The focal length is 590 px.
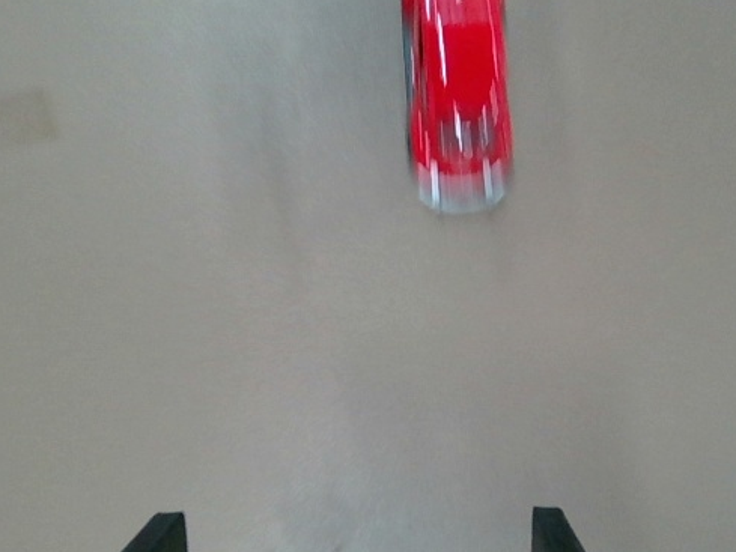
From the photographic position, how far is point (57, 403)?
0.915ft

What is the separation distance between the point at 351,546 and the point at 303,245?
5.90 inches

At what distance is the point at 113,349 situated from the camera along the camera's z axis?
0.278m

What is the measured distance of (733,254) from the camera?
0.914ft

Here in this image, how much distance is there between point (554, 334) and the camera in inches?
11.00

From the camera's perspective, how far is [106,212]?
275 millimetres

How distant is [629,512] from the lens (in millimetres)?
284

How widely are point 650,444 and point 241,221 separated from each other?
22.9 centimetres

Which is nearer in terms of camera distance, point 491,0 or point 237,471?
point 491,0

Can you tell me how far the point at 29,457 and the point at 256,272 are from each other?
0.140 meters

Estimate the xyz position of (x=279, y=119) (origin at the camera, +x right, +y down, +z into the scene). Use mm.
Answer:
(-41, -72, 273)

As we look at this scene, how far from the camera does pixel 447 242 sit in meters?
0.277

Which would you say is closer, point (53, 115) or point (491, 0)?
point (491, 0)

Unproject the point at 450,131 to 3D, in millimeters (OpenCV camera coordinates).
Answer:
(36, -62, 251)

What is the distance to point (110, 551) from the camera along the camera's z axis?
0.283 meters

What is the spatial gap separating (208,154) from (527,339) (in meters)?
0.174

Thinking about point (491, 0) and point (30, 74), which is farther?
point (30, 74)

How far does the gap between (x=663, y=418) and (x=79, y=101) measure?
0.317 m

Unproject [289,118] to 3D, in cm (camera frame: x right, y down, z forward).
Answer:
(-3.6, -7.2, 27.3)

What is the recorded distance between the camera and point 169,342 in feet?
0.912
